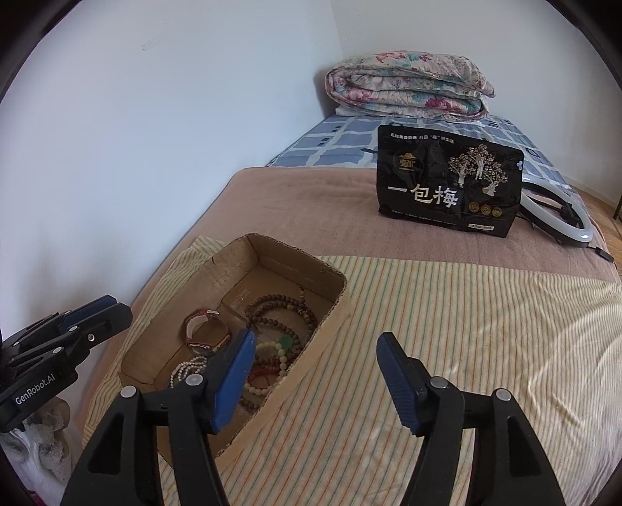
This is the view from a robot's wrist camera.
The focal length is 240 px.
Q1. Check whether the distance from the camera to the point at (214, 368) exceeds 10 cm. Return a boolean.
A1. False

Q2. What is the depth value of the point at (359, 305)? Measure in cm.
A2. About 28.2 cm.

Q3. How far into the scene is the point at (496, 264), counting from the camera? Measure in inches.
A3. About 10.8 in.

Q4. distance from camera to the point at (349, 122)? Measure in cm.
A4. About 85.5 cm.

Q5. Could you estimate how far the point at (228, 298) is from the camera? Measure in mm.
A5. About 313 mm.

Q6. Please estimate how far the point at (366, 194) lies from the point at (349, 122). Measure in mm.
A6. About 631 mm.

